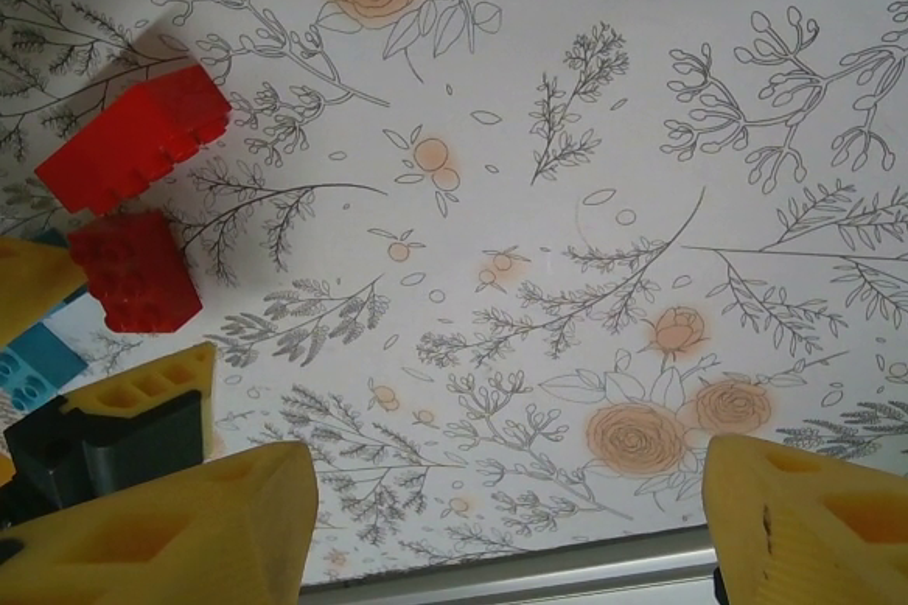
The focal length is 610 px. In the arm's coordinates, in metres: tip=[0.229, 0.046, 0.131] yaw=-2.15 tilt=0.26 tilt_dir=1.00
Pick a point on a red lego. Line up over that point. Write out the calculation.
Red lego: pixel (171, 114)
Spot straight below the gripper: (597, 188)
Offset right in the picture ≈ -0.134 m
Offset up in the picture ≈ 0.027 m
Picture right, in the arm's axes = (cos(yaw), sin(yaw)) = (cos(-2.15), sin(-2.15)) = (-0.547, -0.837)
Picture up, in the arm's axes = (-sin(yaw), cos(yaw)) = (0.837, -0.547)
Move = offset right × picture right + offset up × picture up = -0.134 × (-0.547, -0.837) + 0.027 × (0.837, -0.547) = (0.096, 0.097) m
Target = tip + move = (0.229, 0.046) + (0.096, 0.097) = (0.325, 0.143) m
Distance to move = √(0.096² + 0.097²) = 0.136 m
Lined up before the move (within 0.02 m)? 0.136 ≥ 0.02, so no
